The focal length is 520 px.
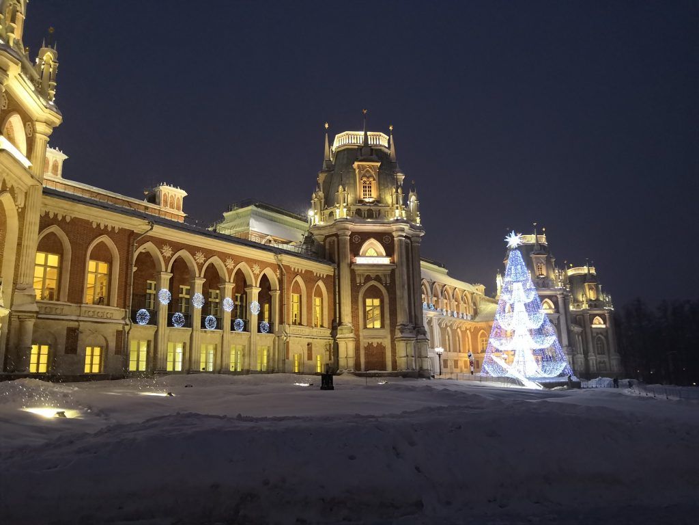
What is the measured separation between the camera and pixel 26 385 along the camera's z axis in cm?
1554

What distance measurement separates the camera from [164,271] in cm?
2709

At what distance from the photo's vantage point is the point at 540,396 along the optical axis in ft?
83.8

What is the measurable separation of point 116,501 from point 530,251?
70137 millimetres

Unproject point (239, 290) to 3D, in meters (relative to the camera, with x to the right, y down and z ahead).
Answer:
(-6.91, 1.73, 32.69)

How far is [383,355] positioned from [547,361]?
50.1 feet

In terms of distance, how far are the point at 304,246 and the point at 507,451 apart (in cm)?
3242

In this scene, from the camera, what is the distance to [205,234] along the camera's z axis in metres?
29.5

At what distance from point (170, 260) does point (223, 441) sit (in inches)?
800

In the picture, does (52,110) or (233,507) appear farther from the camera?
(52,110)

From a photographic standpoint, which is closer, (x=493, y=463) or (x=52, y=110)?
(x=493, y=463)

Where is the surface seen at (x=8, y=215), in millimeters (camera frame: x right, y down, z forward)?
(-12864, -1764, 19688)

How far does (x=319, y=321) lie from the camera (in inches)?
1454

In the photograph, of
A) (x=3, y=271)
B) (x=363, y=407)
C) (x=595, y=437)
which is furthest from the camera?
(x=3, y=271)

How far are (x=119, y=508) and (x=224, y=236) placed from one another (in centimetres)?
2461

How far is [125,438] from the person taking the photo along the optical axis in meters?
8.87

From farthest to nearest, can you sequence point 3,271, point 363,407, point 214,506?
point 3,271 > point 363,407 > point 214,506

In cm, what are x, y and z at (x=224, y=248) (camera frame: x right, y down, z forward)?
(-733, -82, 3072)

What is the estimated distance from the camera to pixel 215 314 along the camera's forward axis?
30891 millimetres

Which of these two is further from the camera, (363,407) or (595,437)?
(363,407)

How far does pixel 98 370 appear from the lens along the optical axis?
76.9 ft

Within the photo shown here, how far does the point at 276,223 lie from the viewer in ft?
151

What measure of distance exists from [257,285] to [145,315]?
817 cm
